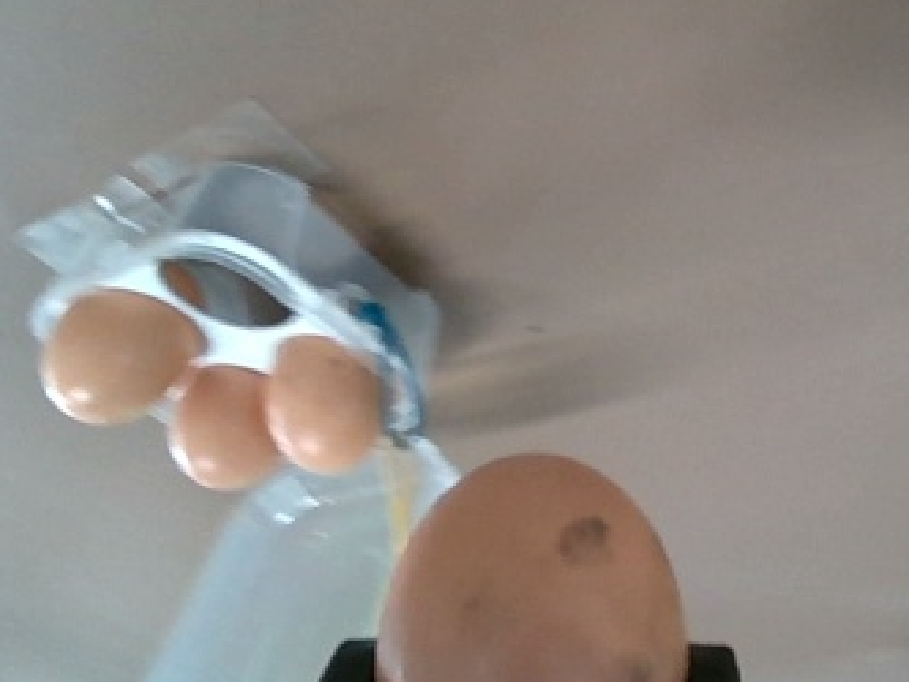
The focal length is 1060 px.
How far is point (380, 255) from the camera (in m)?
0.34
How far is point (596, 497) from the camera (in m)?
0.15
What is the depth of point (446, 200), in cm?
31.3
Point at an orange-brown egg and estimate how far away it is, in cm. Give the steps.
Pixel: (217, 437)
Edge pixels: (225, 366), (225, 489)
Size in the image = 489 - 366 = 123 px
True size: about 4.0 cm
Depth = focal length * true size / size in the image = 1060 * 4.0 / 123 = 34.5 cm
